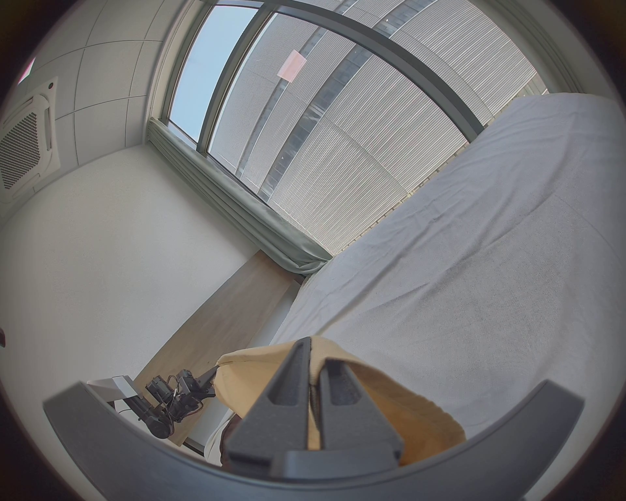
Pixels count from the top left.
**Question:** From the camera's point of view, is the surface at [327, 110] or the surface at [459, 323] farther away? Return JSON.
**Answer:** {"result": "surface at [327, 110]"}

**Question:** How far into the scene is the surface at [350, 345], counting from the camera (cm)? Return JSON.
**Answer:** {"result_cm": 42.0}

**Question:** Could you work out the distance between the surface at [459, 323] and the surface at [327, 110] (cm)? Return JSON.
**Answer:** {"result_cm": 123.8}

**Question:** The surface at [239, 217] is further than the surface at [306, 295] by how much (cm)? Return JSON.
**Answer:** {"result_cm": 20.8}

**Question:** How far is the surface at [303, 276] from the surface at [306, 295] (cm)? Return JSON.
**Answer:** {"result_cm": 39.6}

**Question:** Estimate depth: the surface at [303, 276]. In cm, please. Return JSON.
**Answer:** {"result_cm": 150.0}

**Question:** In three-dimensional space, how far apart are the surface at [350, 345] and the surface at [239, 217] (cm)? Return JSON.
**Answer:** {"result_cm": 126.5}

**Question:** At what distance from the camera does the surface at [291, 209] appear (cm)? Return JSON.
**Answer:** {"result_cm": 135.2}

